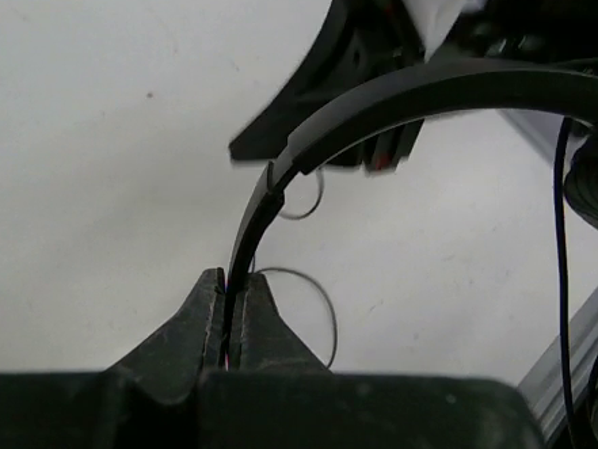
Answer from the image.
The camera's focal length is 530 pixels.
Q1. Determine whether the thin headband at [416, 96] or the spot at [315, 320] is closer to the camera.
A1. It looks like the thin headband at [416, 96] is nearer.

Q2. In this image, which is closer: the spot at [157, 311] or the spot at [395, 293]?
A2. The spot at [157, 311] is closer.

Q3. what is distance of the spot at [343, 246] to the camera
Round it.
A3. 22 inches.

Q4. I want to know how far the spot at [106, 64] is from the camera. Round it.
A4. The spot at [106, 64] sits about 22 inches away.

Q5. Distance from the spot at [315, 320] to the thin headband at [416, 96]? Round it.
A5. Roughly 17 inches in a straight line.

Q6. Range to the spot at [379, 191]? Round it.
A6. 24 inches or so.

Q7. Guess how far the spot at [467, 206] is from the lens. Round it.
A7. It's 25 inches away.

